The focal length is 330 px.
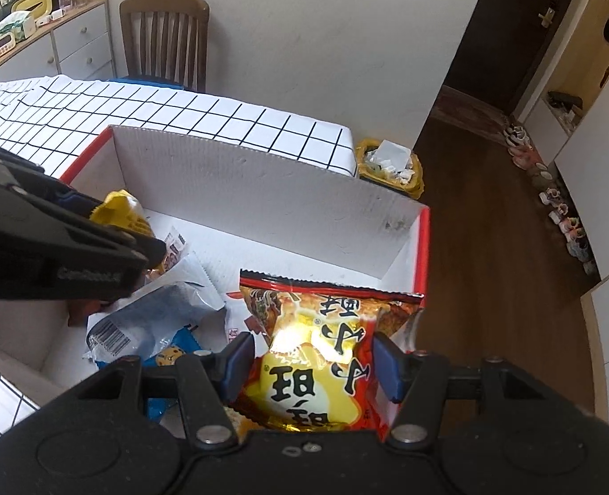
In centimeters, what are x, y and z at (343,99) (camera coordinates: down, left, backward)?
(-52.8, -13.5, -109.4)

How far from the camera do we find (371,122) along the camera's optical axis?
114.4 centimetres

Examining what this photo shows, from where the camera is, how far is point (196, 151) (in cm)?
24.7

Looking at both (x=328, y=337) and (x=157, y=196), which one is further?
(x=157, y=196)

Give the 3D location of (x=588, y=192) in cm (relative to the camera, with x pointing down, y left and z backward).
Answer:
(-34.0, -163.6, -137.1)

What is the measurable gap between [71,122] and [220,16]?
77.4cm

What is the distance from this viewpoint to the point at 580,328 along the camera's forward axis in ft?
3.956

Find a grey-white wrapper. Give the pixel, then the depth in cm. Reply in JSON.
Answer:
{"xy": [160, 314], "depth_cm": 23.4}

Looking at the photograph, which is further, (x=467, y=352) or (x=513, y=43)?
(x=513, y=43)

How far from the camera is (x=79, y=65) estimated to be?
864mm

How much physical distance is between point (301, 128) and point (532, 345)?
132.8cm

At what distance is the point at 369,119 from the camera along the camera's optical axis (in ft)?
3.730

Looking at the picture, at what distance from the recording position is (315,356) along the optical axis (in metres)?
0.126

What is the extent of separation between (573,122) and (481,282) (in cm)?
148.8

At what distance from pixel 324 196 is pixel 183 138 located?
121 millimetres

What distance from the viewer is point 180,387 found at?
0.074m

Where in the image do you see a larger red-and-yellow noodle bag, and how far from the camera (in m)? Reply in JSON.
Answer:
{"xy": [320, 358], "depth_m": 0.125}

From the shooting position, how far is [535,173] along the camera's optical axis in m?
1.797

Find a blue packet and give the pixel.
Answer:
(173, 355)

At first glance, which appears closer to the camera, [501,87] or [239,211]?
[239,211]
